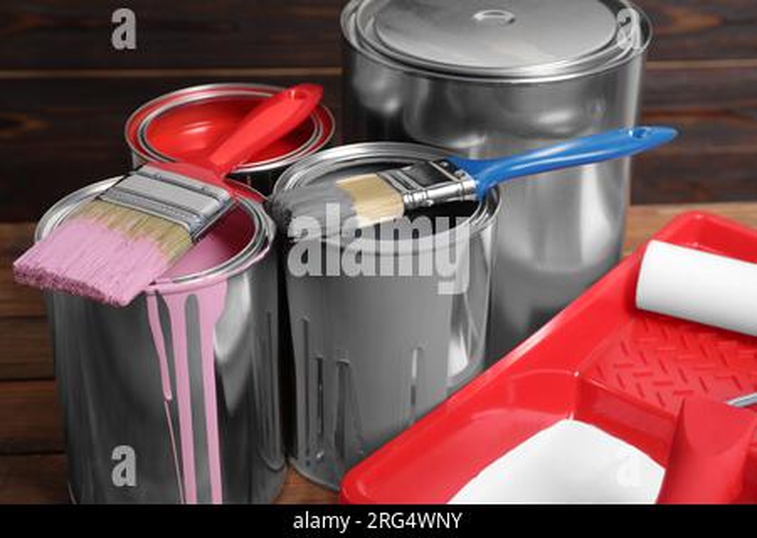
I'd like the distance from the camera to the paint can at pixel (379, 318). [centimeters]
84.4 centimeters
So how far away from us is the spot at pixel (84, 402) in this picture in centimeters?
83.5 centimeters
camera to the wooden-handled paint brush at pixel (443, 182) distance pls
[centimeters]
85.2 centimeters
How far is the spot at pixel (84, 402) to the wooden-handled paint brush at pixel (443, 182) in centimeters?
19.4 centimeters
